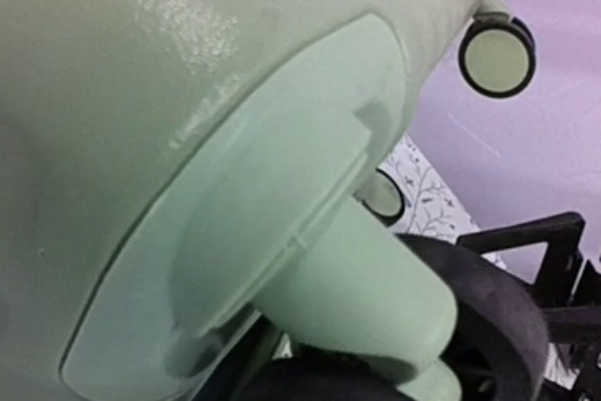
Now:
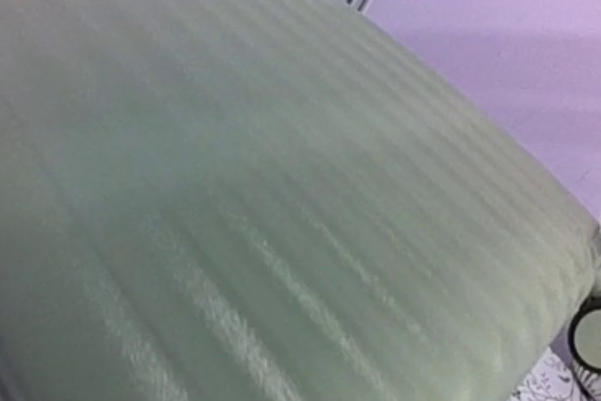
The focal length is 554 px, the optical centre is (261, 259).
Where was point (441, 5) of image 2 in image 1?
out of view
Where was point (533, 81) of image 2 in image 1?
out of view
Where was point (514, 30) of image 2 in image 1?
out of view
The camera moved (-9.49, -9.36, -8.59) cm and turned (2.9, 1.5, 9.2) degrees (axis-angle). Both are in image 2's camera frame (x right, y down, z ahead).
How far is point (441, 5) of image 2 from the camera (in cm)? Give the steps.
Match in image 1: out of view, so can't triangulate
Depth ≈ 70.8 cm
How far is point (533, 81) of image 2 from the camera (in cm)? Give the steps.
Match in image 1: out of view, so can't triangulate
Depth ≈ 66.0 cm
